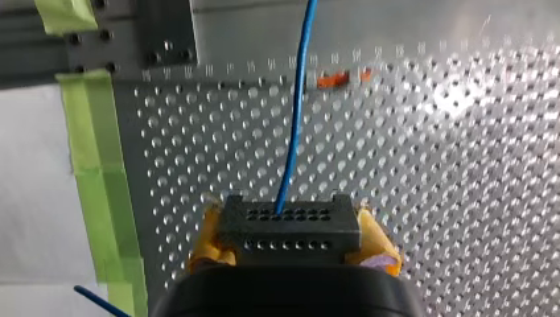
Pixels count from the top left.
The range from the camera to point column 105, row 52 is 0.377 m.
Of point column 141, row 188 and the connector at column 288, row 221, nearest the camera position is the connector at column 288, row 221.
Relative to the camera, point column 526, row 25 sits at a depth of 0.367 m.
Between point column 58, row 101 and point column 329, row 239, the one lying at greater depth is point column 58, row 101.
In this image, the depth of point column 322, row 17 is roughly 0.369 m.
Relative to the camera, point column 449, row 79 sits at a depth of 0.376 m.
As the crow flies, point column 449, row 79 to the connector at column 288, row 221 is 0.317 m.
